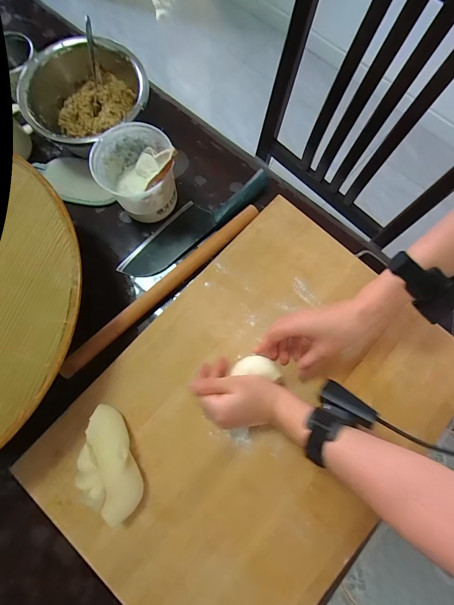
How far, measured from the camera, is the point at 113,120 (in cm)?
51.0

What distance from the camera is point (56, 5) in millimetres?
1652

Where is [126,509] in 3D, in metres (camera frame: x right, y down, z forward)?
(-0.124, 0.254, 0.372)

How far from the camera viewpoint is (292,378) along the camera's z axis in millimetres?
438

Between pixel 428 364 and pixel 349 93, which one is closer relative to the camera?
pixel 428 364

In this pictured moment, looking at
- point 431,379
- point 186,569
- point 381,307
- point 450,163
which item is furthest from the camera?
point 450,163

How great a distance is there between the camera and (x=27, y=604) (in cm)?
39.4

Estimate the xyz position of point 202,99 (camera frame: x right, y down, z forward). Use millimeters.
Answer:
(-134, -1095, 1639)

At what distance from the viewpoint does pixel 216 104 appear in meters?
1.642

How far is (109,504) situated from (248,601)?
0.705ft

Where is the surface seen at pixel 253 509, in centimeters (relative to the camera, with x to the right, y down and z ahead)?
(3.5, 27.7, 40.5)

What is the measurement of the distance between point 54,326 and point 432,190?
0.690 m

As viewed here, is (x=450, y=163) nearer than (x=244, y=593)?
No

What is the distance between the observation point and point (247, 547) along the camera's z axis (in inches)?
15.44

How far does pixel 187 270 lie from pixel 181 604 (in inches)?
17.21

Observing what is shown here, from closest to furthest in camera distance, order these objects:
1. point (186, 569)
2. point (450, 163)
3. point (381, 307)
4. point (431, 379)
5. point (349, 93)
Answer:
point (381, 307) < point (186, 569) < point (431, 379) < point (349, 93) < point (450, 163)

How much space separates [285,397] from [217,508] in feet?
0.591

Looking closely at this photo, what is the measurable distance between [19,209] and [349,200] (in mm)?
712

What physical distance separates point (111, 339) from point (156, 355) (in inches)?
2.90

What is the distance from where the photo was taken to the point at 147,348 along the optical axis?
445mm

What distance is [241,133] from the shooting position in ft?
5.624

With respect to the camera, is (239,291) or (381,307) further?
(239,291)

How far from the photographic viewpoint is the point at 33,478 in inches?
16.14
